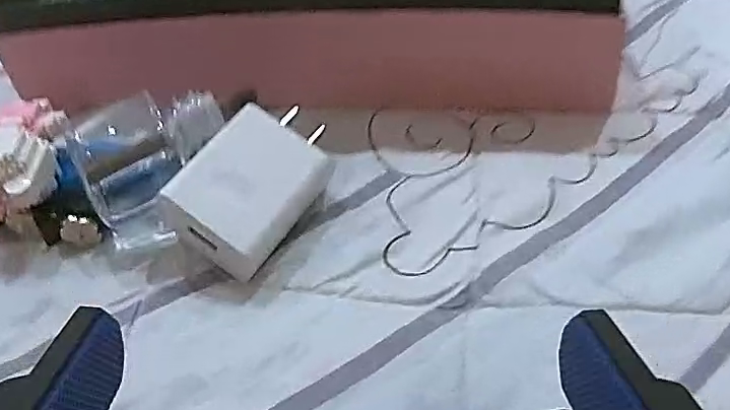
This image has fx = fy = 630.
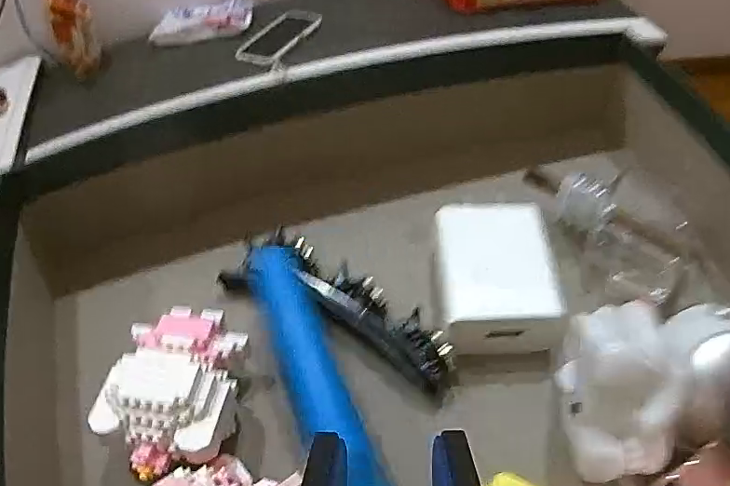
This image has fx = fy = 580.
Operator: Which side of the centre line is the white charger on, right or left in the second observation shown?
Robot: right
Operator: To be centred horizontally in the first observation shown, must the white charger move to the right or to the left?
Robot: right
